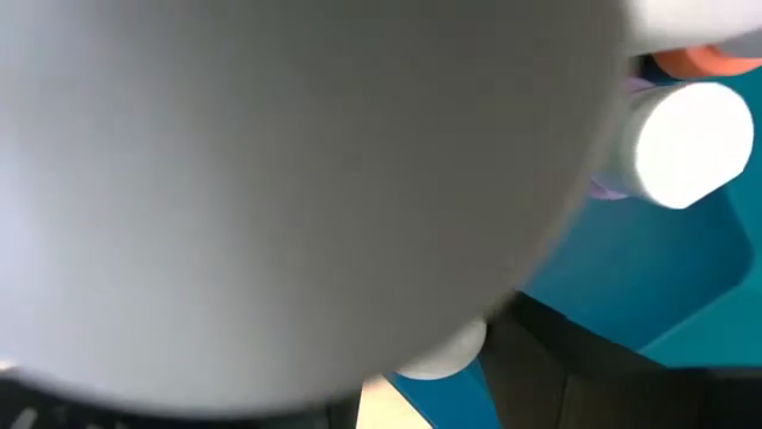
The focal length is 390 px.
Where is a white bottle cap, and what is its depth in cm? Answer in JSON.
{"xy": [693, 143], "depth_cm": 8.0}
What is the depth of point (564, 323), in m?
0.074
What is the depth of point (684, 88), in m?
0.077
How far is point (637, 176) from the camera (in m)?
0.082
